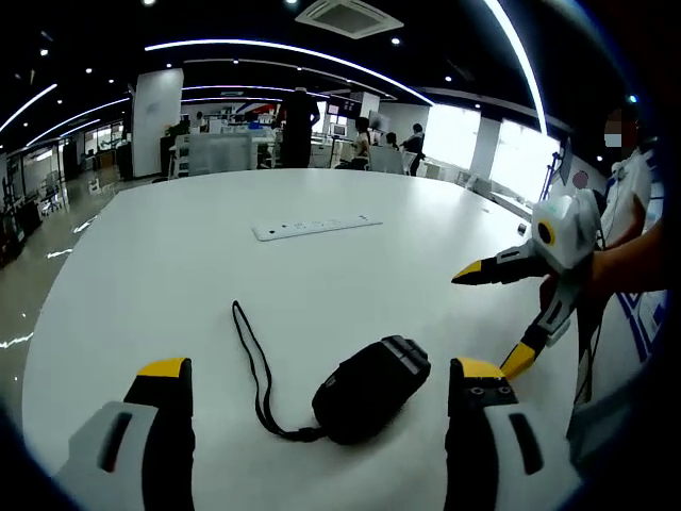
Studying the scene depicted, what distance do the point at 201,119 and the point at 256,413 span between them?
6.655m

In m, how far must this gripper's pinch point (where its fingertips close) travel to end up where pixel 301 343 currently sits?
0.111

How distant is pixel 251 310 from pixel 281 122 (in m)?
3.120

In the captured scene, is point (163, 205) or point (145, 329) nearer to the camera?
point (145, 329)

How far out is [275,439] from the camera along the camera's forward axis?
0.131 m

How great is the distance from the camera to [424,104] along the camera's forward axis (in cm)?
499.4

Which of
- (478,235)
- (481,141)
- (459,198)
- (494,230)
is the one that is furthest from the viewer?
(481,141)

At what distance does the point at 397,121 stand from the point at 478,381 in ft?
25.191

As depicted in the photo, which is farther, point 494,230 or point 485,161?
point 485,161

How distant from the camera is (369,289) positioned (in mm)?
310

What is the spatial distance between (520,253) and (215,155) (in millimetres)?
1573

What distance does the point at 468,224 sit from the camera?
70.8cm

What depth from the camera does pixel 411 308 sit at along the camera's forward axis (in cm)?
28.7

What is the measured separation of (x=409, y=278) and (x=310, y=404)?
0.251 metres

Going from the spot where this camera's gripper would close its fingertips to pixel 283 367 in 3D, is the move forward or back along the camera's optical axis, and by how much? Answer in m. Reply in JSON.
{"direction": "forward", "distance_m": 0.075}

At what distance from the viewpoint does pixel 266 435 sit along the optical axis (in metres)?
0.132

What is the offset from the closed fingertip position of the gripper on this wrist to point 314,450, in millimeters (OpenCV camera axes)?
(-16, 87, 12)

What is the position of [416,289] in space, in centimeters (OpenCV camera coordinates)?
(13.1, 4.2, 32.5)

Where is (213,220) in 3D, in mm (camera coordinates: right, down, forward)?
(-245, -85, 422)

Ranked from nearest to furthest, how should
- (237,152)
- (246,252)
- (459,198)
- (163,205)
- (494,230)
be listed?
(246,252), (163,205), (494,230), (459,198), (237,152)

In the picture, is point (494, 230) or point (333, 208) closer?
point (333, 208)

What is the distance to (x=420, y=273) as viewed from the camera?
0.367 metres

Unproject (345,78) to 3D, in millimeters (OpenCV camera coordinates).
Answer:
(397, -4918, 4564)

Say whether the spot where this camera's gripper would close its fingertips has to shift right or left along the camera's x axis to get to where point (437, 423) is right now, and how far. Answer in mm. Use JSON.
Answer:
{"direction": "right", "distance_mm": 96}

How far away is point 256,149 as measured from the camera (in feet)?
8.646

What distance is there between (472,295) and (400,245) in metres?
0.180

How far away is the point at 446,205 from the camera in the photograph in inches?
34.41
